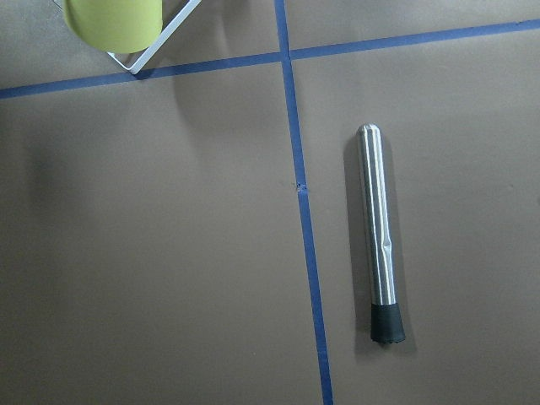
Input: From where this photo was taken, how far away is the surface at (2, 185)?
Output: 0.397 m
Input: How much distance separates the camera from the surface at (55, 283)?
Output: 0.395 m
Input: I'd like to know the distance between the surface at (2, 185) and the surface at (55, 283).
Output: 0.114 m
Input: At what distance from the camera does the surface at (288, 347) appear?
Output: 0.390 m
Input: Please tell me the depth of the surface at (221, 234) as seen from the camera.
Output: 0.393 m
Input: Looking at this photo, what's the depth of the surface at (298, 283)?
Output: 0.391 m
